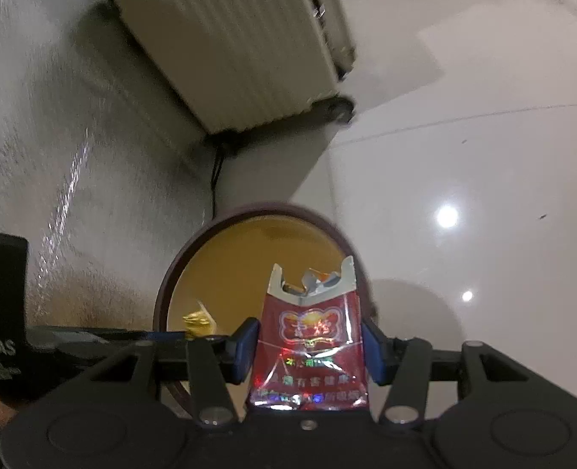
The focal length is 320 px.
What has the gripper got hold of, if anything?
The gripper is holding a red cigarette pack.

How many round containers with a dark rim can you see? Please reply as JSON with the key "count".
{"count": 1}

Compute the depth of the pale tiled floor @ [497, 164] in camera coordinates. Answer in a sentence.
The pale tiled floor @ [497, 164] sits 52 centimeters from the camera.

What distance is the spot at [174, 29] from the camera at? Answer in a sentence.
The distance between the lens and the spot at [174, 29] is 48 centimeters.

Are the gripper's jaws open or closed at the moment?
Closed on an object

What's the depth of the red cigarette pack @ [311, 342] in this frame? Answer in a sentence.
The distance between the lens and the red cigarette pack @ [311, 342] is 12 centimeters.

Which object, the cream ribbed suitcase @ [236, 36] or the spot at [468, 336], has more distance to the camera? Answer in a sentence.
Of the pair the cream ribbed suitcase @ [236, 36] and the spot at [468, 336], the one farther out is the cream ribbed suitcase @ [236, 36].

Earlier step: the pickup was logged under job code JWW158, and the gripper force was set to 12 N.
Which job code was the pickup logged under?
The pickup was logged under job code JWW158.

